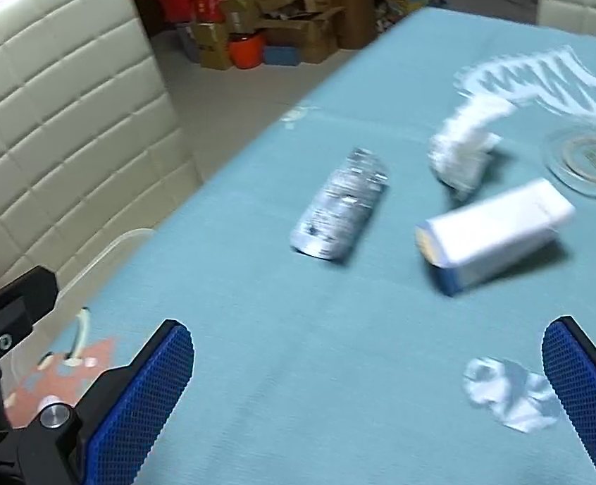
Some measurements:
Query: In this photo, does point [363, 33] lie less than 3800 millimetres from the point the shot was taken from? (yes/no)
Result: yes
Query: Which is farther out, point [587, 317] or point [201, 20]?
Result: point [201, 20]
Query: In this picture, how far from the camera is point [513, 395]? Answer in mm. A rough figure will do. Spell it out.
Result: one hundred seventy-five millimetres
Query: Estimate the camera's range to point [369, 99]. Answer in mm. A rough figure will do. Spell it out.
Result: three hundred sixty-nine millimetres
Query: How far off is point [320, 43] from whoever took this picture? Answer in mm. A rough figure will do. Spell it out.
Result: two thousand eighty-six millimetres
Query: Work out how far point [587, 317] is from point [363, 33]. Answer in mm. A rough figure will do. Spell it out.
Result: two thousand two hundred seventy millimetres
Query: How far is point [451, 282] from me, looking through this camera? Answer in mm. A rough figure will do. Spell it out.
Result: two hundred fourteen millimetres
